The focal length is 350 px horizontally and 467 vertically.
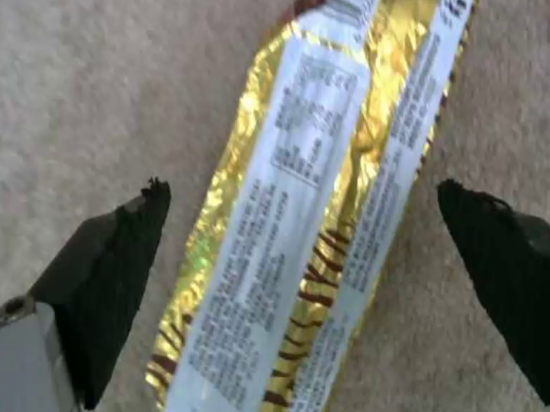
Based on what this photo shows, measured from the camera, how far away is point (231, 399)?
123 millimetres

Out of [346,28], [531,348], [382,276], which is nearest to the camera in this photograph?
[531,348]

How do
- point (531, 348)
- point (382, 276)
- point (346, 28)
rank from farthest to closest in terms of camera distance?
1. point (382, 276)
2. point (346, 28)
3. point (531, 348)

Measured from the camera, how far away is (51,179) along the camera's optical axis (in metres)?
0.157

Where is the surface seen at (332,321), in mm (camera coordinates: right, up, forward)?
(20, -31, 124)

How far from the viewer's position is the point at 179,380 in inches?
5.06

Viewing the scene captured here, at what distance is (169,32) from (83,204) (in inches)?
2.73

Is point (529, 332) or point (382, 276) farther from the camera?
point (382, 276)

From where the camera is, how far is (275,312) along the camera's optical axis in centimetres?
12.1

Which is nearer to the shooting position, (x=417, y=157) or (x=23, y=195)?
(x=417, y=157)

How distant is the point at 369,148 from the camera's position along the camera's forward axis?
0.391 feet

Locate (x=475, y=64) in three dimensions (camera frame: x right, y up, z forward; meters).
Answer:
(0.083, 0.044, 0.142)

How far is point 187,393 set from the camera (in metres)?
0.127

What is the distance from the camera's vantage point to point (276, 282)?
12.1cm

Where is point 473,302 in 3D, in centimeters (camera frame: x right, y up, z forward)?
(8.0, -2.9, 13.8)

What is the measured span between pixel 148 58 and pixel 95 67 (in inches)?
1.00

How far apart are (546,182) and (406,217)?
0.057 meters

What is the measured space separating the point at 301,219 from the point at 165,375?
68 millimetres

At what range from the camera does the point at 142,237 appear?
0.105 m

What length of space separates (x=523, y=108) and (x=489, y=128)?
0.015 meters

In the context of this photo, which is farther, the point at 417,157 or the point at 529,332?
the point at 417,157

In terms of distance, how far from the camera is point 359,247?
0.399ft

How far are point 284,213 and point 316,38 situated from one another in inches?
1.88
